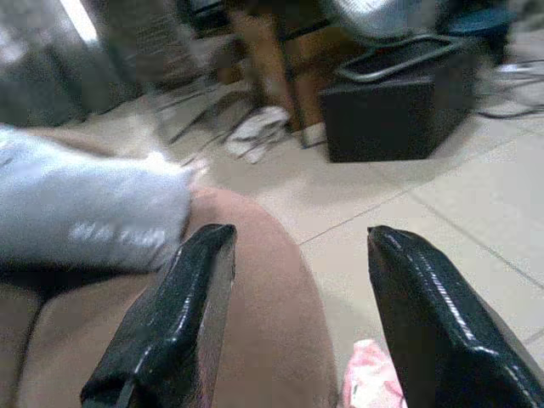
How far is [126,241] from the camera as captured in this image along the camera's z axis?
0.574 m

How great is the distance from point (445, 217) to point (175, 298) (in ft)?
3.694

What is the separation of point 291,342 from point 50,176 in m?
0.472

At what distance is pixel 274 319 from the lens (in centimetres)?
49.7

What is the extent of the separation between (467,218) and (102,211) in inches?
38.14

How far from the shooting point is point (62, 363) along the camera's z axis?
532mm

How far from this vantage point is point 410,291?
0.072 metres

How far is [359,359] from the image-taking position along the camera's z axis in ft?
1.542

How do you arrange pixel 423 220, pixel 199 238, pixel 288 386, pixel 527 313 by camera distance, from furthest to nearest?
pixel 423 220 → pixel 527 313 → pixel 288 386 → pixel 199 238

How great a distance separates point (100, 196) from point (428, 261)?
1.990 ft

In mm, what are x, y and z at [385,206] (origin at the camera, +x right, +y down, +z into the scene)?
(365, 9, 1155)

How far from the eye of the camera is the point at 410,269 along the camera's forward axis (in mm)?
73

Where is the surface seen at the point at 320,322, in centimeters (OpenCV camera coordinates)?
(6.6, 17.4, 50.8)

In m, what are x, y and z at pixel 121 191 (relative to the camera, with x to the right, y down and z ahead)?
(-0.264, -0.020, 0.601)

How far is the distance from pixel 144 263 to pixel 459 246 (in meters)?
0.821

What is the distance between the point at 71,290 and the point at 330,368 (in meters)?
0.492

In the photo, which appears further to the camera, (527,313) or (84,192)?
(527,313)

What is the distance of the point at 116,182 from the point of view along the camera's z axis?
0.609 metres

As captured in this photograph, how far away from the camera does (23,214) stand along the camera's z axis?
0.546 m

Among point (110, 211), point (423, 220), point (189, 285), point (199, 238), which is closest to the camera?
point (189, 285)

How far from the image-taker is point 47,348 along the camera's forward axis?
568 millimetres

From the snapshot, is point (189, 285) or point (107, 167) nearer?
point (189, 285)

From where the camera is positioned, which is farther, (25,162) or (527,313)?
(527,313)
